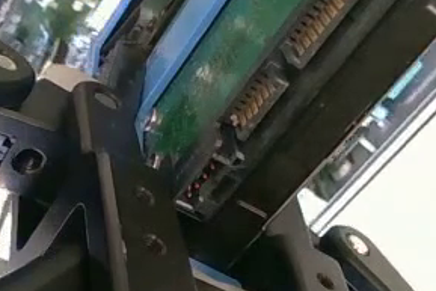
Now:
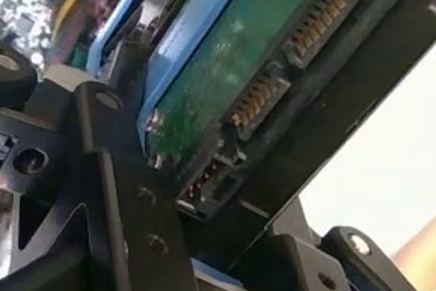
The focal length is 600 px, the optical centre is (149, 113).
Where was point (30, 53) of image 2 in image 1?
hidden
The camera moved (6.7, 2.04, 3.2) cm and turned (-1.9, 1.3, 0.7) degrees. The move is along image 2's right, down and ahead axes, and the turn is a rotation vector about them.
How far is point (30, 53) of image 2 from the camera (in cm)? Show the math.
Match in image 1: hidden, so can't triangulate
Depth ≈ 47.3 cm
